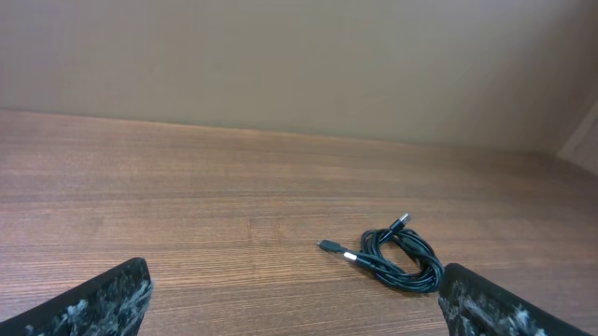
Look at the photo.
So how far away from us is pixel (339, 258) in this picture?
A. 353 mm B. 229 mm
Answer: A
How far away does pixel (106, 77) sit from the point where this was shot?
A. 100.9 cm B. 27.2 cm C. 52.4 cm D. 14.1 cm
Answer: C
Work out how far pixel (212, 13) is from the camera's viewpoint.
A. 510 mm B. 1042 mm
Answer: A
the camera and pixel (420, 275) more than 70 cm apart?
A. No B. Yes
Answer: A
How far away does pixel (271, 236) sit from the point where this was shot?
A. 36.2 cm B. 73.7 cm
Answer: A
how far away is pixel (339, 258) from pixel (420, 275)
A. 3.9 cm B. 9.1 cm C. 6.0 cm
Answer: B
